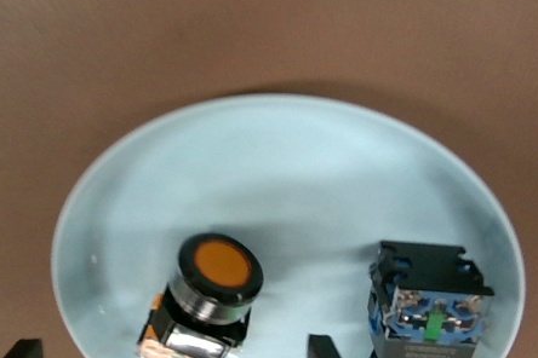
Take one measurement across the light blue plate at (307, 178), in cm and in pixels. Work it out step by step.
Actual size ≈ 17.6 cm
Opposite edges: (68, 327), (502, 210)
Size in the image = √((502 − 68)² + (327 − 210)²) = 449 px
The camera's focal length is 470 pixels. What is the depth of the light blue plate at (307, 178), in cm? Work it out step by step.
Depth = focal length × actual size / size in the image = 470 × 17.6 / 449 = 18.4 cm
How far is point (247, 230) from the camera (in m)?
0.188
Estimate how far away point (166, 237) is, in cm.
19.5
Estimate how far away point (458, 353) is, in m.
0.168
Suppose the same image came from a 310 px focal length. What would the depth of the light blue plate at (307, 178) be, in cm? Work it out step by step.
Depth = focal length × actual size / size in the image = 310 × 17.6 / 449 = 12.2 cm
